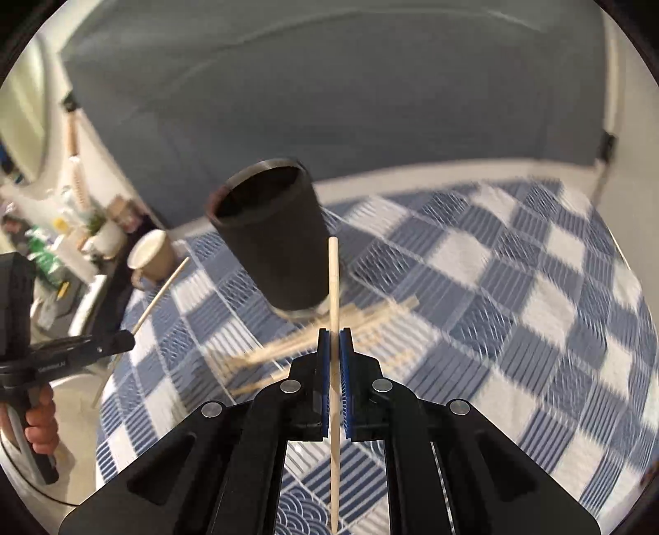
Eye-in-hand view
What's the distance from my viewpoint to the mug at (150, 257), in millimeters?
386

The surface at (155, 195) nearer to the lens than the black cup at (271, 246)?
No.

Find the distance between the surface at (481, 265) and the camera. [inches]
11.5

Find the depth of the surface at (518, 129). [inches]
13.1

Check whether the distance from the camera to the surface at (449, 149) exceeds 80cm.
No.

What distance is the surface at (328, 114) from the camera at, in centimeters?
36.2

